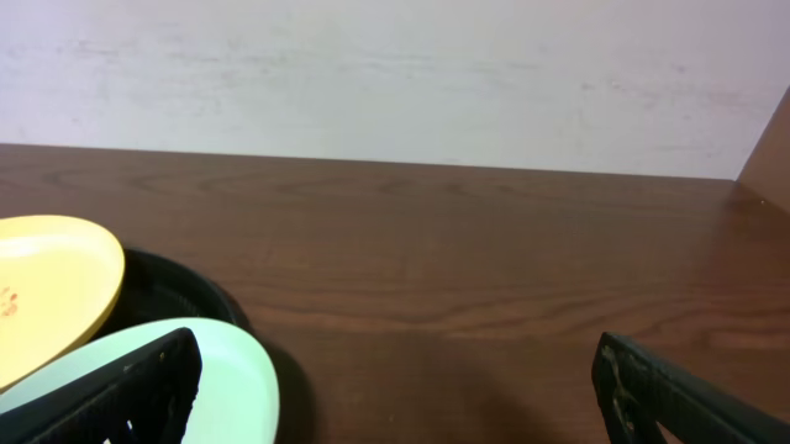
Q1. Say how the jaws should travel, in their own frame, to arrive at the plate @ (235, 415). (in centimeters) Answer in JSON. Count right and up and forward as positive.
A1. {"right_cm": -9.1, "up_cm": -12.6, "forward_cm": 9.0}

